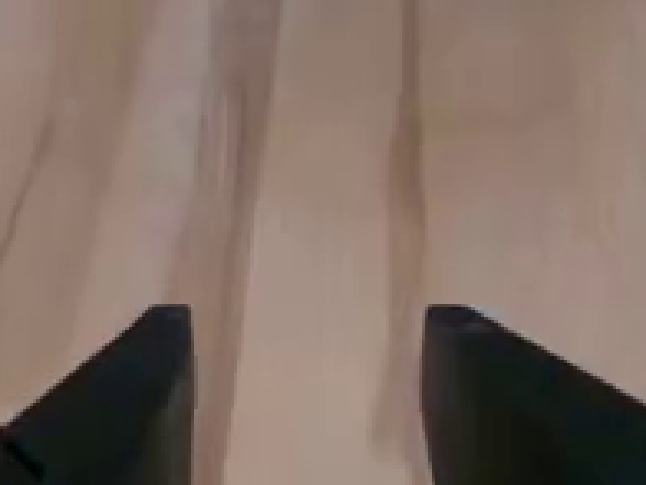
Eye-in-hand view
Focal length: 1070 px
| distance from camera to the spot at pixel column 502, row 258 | 0.292 metres |
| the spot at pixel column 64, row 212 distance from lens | 0.311 metres |
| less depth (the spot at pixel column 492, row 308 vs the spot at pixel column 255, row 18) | The spot at pixel column 492, row 308 |
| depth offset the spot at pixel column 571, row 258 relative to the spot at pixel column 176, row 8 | -0.092 metres |
